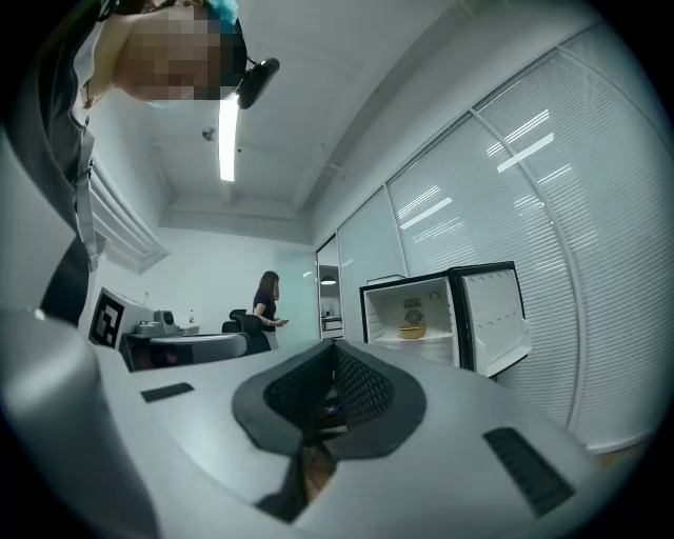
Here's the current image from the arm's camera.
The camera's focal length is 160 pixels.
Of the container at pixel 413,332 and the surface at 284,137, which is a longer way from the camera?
surface at 284,137
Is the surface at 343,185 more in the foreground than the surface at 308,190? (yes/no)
Yes
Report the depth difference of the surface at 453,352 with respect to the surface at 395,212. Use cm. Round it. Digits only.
-94
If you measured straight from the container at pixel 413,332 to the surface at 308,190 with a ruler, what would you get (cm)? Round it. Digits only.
283
